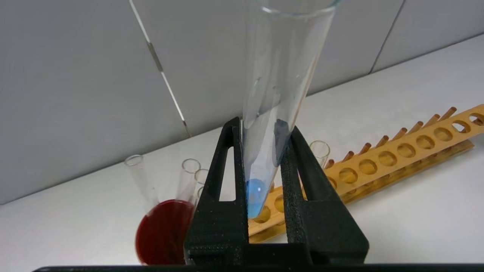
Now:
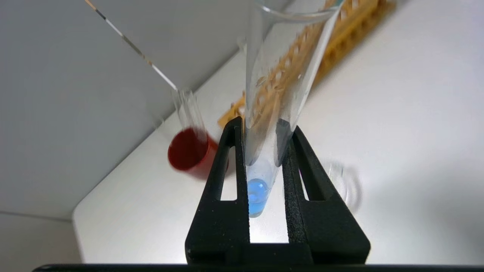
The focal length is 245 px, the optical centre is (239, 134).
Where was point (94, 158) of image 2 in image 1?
[38, 166]
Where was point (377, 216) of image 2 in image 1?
out of view
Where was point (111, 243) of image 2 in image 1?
out of view
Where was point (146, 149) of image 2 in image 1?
[113, 178]
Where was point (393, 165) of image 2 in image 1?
out of view
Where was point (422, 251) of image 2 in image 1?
out of view
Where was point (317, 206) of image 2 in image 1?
on the gripper
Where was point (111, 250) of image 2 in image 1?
out of view
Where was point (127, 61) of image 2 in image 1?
[138, 73]
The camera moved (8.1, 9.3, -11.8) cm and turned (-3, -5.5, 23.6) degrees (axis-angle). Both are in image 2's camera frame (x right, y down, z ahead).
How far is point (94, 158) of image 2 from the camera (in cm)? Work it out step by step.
In image 1: (38, 166)
Lens distortion: small
Without the rotation = (38, 166) rotated by (3, 5.5, -23.6) degrees = (100, 219)
Disparity in y = 219 − 158 = 61 px
Pixels from centre = 219 − 134 = 85 px
Depth = (focal length × move down − pixels from centre × move ahead) / disparity = (245 × 9.3 − 85 × (-11.8)) / 61 = (2278.5 − (-1003)) / 61 = 3281.5 / 61 = 53.8 cm
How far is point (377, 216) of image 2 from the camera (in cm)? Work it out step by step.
In image 1: out of view, so can't triangulate
Depth by eye ≈ 33.9 cm
